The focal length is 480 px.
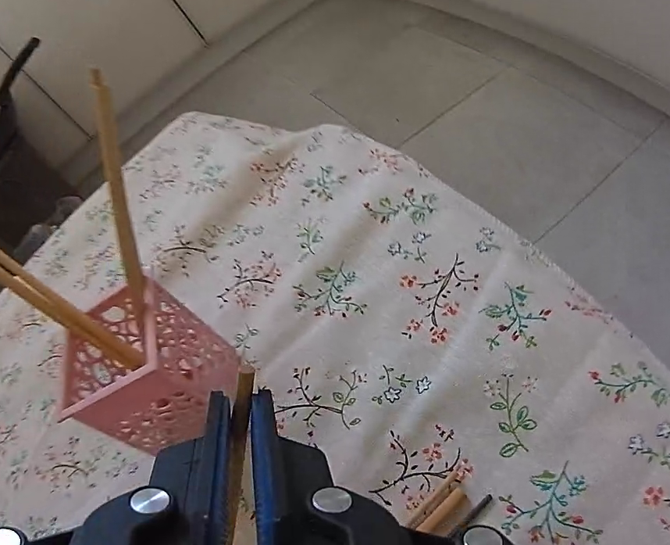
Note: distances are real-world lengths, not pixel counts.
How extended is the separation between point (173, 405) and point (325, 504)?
0.198m

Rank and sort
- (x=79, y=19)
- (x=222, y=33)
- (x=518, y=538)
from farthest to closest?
(x=222, y=33)
(x=79, y=19)
(x=518, y=538)

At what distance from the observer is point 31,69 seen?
940 millimetres

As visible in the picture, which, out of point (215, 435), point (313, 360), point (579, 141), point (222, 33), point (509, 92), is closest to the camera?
point (215, 435)

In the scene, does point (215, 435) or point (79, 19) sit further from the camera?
point (79, 19)

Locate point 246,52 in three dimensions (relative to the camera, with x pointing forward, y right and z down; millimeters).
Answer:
(1219, -223, -609)

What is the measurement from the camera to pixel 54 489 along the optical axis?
32.6 centimetres

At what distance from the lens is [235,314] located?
0.356 m

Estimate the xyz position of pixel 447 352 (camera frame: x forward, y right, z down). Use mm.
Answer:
(275, 67, 46)

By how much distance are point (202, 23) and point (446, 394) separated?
46.60 inches

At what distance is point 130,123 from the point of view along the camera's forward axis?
118.9 centimetres

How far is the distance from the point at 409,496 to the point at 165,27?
3.974ft

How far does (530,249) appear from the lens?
305mm

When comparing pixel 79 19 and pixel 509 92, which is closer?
pixel 509 92

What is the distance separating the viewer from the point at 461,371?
0.869 feet

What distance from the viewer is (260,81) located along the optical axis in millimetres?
1105

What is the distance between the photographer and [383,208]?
35.4cm

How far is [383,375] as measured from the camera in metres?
0.282

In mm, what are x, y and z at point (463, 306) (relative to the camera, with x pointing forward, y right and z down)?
(288, 79, 20)

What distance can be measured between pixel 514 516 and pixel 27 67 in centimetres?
126.9

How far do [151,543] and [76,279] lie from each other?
1.532ft

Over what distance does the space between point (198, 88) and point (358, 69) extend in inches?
19.72

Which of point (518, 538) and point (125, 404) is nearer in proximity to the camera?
point (518, 538)
